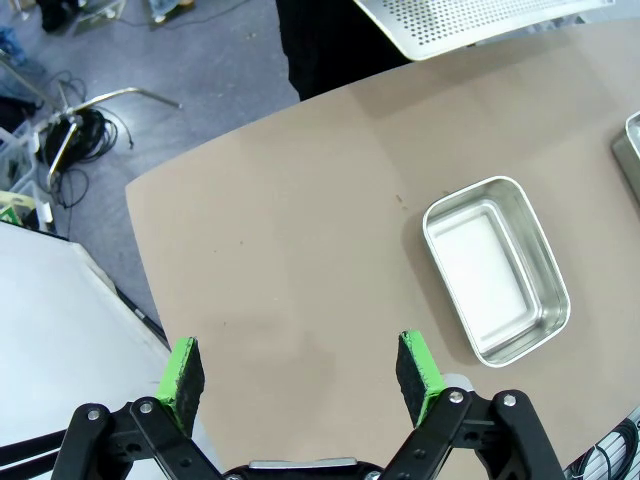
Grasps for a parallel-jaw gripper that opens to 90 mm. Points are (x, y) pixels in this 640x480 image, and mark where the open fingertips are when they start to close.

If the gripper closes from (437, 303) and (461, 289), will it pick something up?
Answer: Yes

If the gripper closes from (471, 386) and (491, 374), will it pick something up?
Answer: No

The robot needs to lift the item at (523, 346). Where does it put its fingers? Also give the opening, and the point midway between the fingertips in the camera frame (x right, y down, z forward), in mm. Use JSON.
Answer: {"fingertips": [[437, 299], [457, 289]], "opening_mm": 26, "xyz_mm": [148, 51, 376]}

